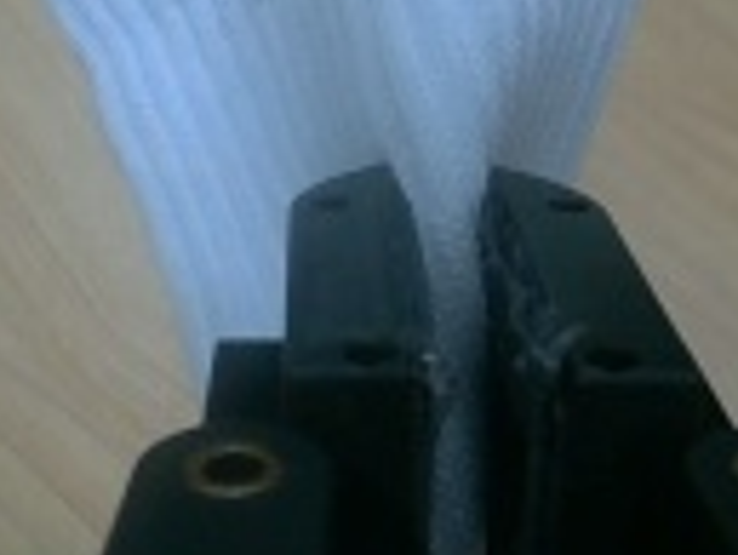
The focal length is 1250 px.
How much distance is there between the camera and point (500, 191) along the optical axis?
0.333 feet

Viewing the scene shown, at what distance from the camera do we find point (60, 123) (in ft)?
0.88

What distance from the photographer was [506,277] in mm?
93

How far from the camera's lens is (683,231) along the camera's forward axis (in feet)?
0.89

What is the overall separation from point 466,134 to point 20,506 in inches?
6.10

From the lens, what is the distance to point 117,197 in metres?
0.26

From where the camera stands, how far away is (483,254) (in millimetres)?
99

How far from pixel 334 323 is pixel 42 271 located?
0.18m

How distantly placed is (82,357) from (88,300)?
0.01 meters

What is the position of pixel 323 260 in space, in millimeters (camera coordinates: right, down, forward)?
(-3, -1, 91)

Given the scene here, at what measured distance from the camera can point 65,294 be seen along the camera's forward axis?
252 millimetres

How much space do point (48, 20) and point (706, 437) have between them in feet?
0.78

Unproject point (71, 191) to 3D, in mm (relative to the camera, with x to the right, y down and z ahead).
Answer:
(-64, -18, 262)

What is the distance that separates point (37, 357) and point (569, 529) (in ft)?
0.60

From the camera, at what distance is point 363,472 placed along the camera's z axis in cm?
7.8

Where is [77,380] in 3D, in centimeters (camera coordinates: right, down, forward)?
(-5.8, 2.0, 24.4)

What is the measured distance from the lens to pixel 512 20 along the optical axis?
108mm
